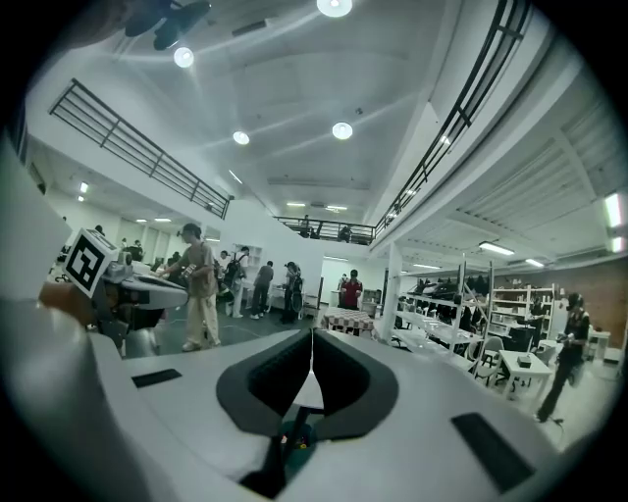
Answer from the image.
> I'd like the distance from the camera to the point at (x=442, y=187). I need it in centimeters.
149.6 cm.
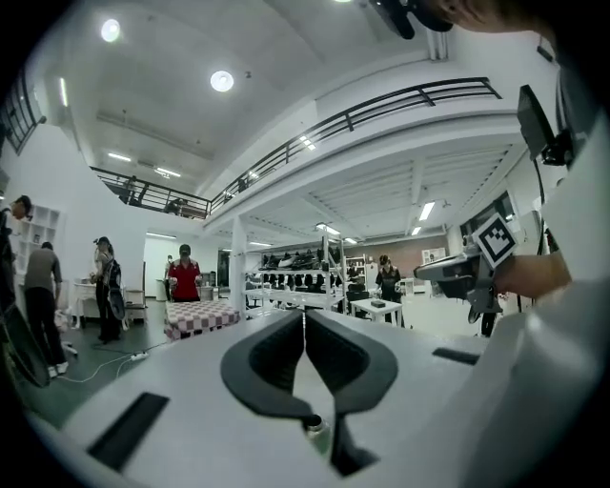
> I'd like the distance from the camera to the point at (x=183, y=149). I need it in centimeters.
414.8 cm.
